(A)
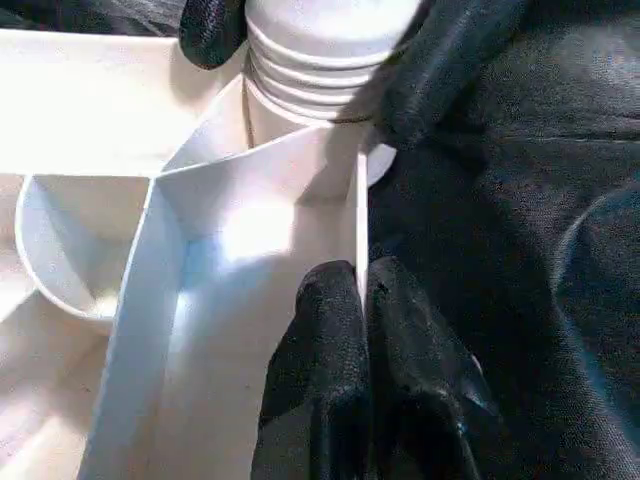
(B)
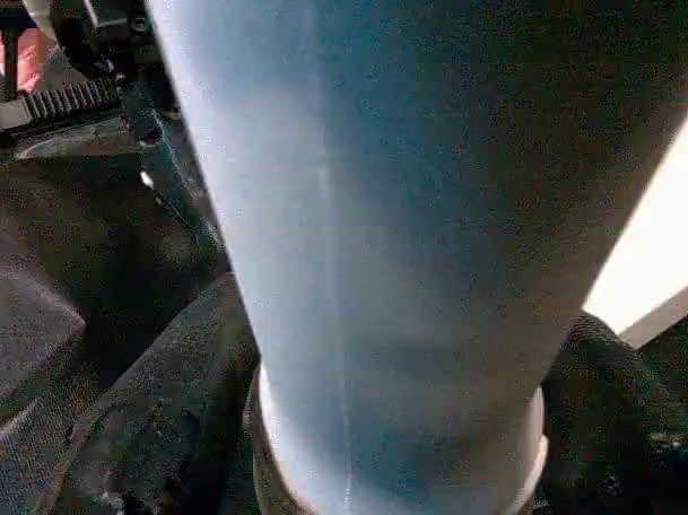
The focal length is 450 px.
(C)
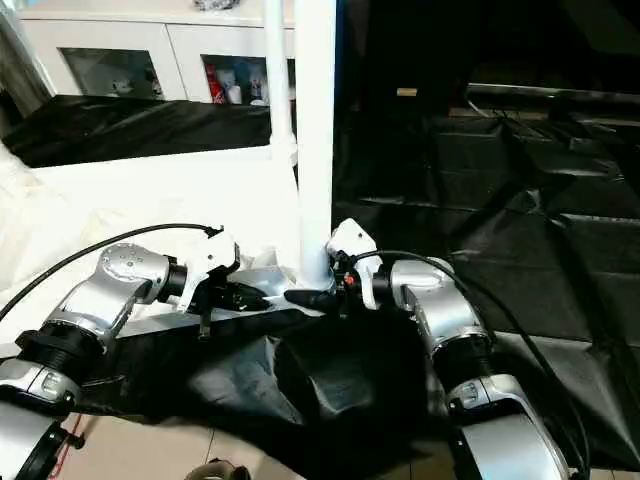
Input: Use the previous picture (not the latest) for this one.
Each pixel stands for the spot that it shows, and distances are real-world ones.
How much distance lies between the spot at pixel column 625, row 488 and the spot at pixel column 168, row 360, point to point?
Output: 0.071 m
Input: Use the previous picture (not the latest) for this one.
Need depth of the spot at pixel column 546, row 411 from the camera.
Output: 0.076 m
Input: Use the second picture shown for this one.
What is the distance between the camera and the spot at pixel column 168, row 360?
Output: 0.073 m
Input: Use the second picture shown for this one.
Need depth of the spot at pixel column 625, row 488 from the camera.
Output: 0.061 m
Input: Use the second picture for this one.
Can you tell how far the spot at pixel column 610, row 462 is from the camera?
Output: 0.064 m
